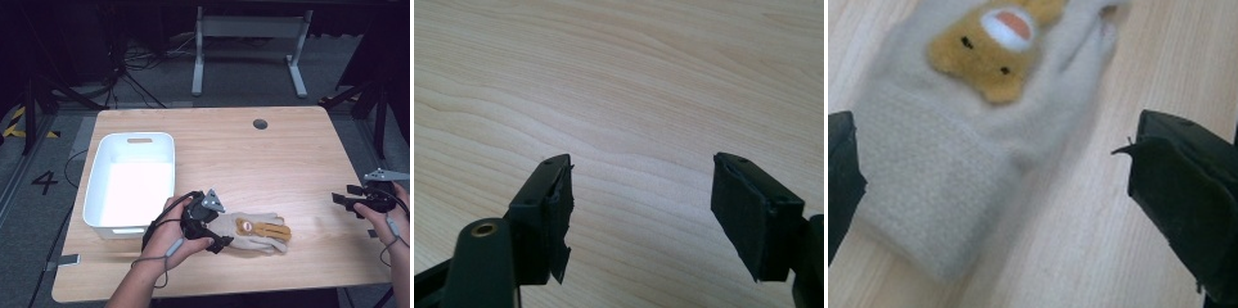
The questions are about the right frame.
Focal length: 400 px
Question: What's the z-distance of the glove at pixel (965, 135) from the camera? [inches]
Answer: 5.9 inches

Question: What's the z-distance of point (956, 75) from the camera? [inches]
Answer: 6.0 inches

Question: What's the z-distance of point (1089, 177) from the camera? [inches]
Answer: 8.0 inches

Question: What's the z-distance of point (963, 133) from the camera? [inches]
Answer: 5.9 inches

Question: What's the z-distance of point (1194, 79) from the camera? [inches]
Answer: 9.3 inches

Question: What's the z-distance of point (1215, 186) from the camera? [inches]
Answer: 3.2 inches

